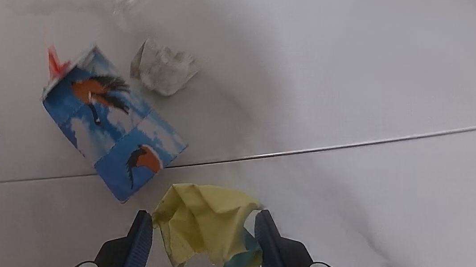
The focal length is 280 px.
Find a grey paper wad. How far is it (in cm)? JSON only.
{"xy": [166, 69], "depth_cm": 16.9}
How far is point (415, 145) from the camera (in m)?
0.149
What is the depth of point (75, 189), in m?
0.171
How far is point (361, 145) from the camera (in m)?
0.156
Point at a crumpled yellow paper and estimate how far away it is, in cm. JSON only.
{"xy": [208, 224], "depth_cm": 10.4}
